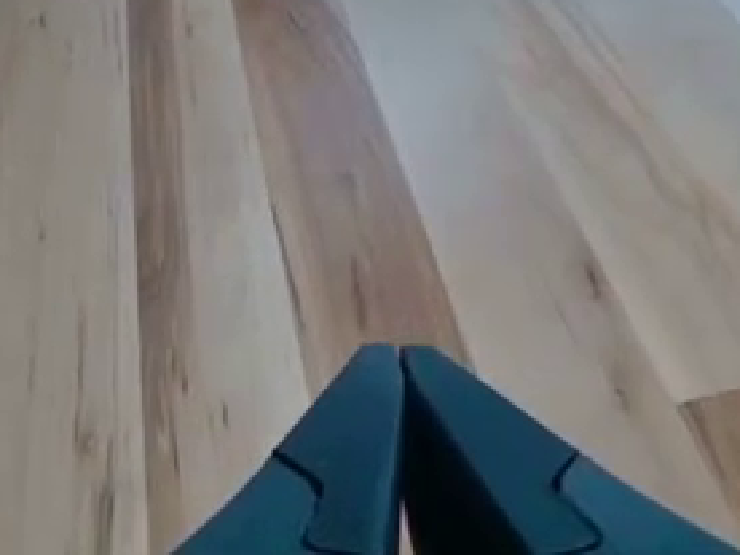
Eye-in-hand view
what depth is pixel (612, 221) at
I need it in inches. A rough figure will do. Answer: 10 in
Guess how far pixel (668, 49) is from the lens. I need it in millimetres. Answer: 309 mm
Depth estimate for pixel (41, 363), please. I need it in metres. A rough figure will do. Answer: 0.24 m
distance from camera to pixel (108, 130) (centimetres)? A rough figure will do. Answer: 31 cm
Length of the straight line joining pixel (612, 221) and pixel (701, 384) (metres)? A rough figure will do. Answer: 0.06 m
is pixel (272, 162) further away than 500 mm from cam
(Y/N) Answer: N
